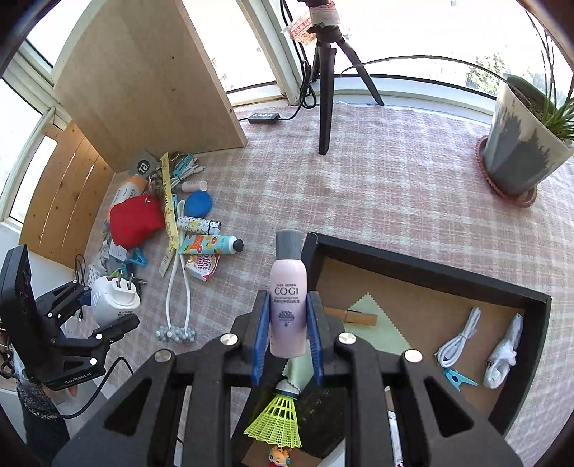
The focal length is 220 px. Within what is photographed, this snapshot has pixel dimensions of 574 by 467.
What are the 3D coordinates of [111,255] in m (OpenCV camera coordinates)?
(-0.377, 0.033, 0.361)

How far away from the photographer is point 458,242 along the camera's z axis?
0.693 feet

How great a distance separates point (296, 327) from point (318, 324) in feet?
0.086

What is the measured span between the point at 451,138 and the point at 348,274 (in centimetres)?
27.6

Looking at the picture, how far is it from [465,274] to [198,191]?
0.389 m

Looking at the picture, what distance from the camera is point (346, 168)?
0.292 m

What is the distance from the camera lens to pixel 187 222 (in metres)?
0.326

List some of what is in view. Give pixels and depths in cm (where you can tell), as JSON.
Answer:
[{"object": "wooden clothespin", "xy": [353, 316], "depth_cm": 21.5}, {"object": "plant pot", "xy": [520, 151]}, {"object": "tabletop", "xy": [412, 172], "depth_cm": 25.8}, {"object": "tripod leg", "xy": [324, 104], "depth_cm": 25.2}, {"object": "white cable", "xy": [460, 336]}, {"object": "pink bottle", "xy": [287, 305], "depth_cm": 11.3}]

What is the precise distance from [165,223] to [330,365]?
1.160 feet

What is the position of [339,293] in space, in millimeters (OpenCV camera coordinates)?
(59, 61, 239)

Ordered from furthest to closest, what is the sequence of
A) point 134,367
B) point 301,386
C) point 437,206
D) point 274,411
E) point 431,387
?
point 134,367, point 437,206, point 301,386, point 274,411, point 431,387

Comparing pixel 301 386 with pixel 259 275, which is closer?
pixel 301 386

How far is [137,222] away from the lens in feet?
1.102

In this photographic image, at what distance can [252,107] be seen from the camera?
40.7 centimetres

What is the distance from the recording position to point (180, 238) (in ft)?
1.082

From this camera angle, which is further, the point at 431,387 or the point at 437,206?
the point at 437,206

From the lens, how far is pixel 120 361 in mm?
312

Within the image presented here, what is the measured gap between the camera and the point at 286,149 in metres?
0.336
